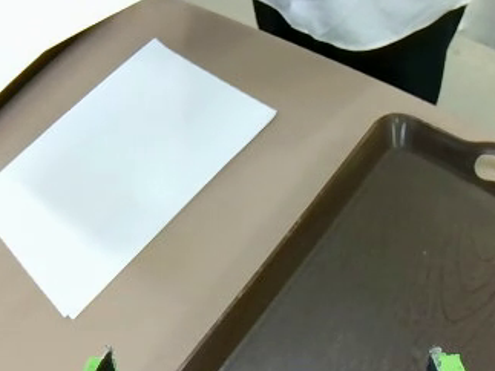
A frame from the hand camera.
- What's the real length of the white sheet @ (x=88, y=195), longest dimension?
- Roughly 302 millimetres.
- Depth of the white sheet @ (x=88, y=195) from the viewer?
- Roughly 588 millimetres.
